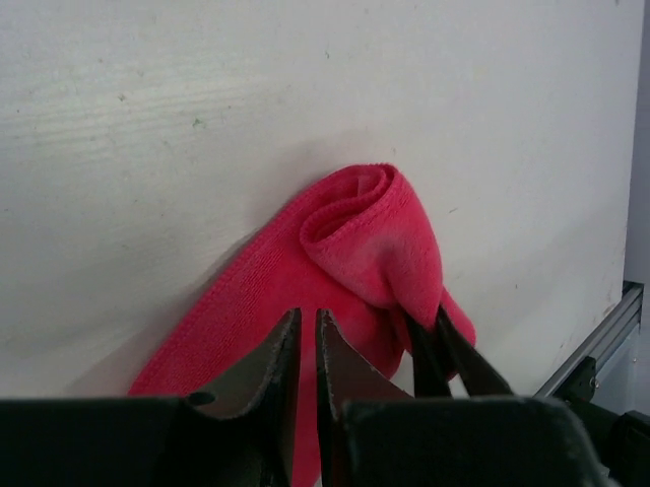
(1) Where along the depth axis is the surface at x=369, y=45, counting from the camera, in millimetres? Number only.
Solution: 237
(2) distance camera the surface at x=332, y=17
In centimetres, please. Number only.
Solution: 21.9
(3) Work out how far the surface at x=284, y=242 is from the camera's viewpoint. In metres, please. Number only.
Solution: 0.214
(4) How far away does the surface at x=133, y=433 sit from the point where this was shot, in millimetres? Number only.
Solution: 31
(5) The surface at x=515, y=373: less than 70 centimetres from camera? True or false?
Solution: true
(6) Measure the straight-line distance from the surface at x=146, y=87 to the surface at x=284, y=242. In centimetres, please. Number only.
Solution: 9.7
